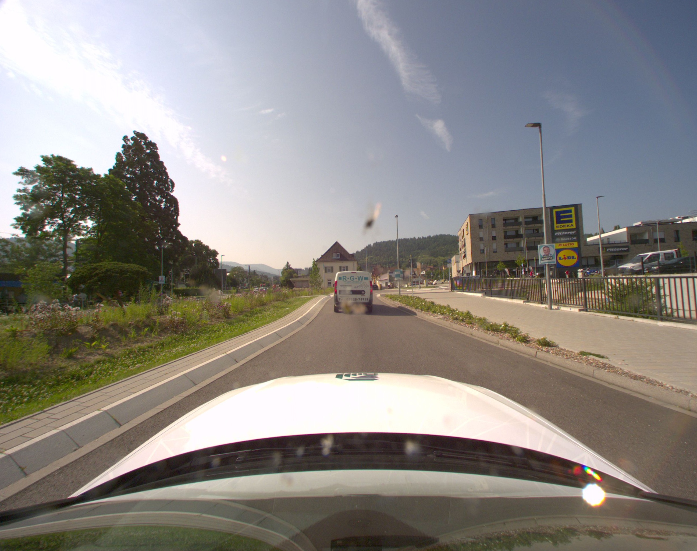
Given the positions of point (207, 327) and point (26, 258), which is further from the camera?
point (26, 258)

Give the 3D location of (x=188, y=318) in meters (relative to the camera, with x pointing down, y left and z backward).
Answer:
(1.31, 4.89, -7.74)

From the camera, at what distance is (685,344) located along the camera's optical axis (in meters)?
5.12

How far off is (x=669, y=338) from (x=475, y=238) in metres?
65.3

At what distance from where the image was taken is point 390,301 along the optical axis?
51.1 ft

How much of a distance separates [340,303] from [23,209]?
129 ft

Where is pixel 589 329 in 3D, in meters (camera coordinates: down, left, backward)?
(1.44, -6.17, -6.83)

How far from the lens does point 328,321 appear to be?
9.07 m

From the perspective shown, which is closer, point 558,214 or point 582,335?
point 582,335

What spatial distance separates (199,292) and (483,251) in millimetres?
67073

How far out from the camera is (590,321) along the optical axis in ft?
26.2

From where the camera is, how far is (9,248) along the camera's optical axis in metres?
64.2

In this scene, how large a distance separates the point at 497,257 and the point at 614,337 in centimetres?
6560

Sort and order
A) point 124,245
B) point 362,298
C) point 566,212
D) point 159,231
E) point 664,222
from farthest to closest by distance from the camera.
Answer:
point 664,222 > point 159,231 > point 124,245 > point 566,212 > point 362,298

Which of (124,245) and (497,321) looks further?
(124,245)

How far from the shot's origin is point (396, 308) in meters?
13.0

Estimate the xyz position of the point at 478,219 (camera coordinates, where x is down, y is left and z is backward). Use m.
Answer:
(-13.54, -31.46, -65.58)

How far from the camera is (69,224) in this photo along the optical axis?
2973 cm

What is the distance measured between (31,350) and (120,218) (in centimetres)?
3643

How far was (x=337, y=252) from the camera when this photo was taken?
74997 mm

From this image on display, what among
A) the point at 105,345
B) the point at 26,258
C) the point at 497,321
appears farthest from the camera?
the point at 26,258

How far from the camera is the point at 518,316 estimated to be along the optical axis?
955 cm

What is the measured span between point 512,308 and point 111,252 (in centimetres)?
4119
